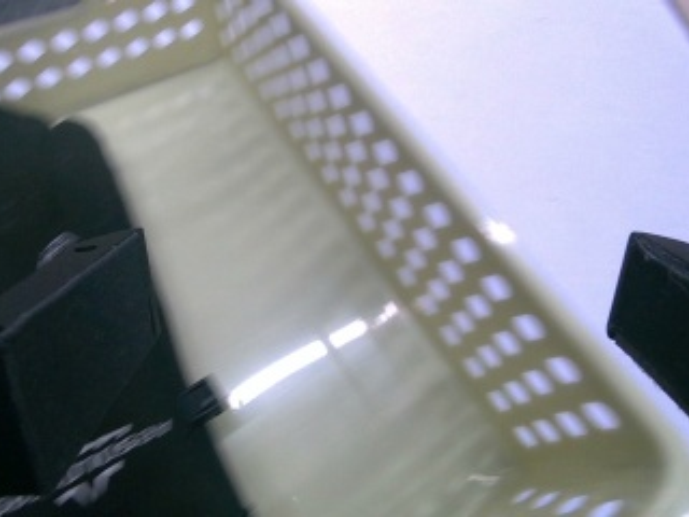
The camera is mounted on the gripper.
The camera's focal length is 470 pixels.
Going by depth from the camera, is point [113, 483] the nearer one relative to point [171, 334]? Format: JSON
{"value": true}
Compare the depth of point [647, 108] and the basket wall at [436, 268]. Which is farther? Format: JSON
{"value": "point [647, 108]"}
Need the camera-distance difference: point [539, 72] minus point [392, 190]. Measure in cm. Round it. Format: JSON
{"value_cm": 12}
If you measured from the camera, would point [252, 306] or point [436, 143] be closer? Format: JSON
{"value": "point [252, 306]"}
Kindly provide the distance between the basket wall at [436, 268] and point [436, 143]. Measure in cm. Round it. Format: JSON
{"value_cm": 11}
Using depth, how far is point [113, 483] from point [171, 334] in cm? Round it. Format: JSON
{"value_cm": 6}
